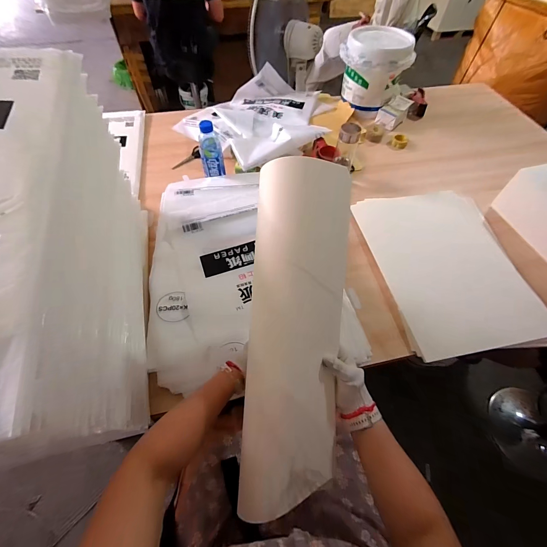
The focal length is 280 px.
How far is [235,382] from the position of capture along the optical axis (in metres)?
0.45

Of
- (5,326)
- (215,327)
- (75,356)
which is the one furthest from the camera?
(215,327)

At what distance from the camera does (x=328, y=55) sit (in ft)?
6.48

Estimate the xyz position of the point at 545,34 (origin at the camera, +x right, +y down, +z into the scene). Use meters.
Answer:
(1.407, -1.239, 1.451)

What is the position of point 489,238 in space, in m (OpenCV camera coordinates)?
(0.602, -0.099, 0.781)

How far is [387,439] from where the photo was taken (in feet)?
1.44

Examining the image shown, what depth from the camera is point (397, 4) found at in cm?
164.4

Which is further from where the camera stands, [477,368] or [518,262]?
[477,368]

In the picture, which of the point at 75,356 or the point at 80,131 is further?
the point at 80,131

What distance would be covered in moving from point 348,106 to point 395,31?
0.893 feet

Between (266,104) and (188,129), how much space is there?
337 millimetres

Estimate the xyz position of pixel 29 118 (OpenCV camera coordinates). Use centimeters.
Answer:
(-30.6, -19.4, 35.2)

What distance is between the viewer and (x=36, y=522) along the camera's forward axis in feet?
3.47

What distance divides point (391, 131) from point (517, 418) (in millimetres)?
1341

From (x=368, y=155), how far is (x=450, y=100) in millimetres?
542

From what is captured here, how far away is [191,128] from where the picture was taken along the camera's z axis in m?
1.11

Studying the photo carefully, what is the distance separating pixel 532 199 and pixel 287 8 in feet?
4.06

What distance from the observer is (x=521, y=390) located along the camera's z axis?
4.159 feet

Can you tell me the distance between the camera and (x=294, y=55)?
119.3 cm

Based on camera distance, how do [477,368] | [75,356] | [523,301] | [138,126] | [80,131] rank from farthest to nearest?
[477,368]
[138,126]
[523,301]
[80,131]
[75,356]

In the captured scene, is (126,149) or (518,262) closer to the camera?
(518,262)

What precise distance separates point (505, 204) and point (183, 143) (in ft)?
4.25

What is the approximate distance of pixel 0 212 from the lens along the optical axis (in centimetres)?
27.5
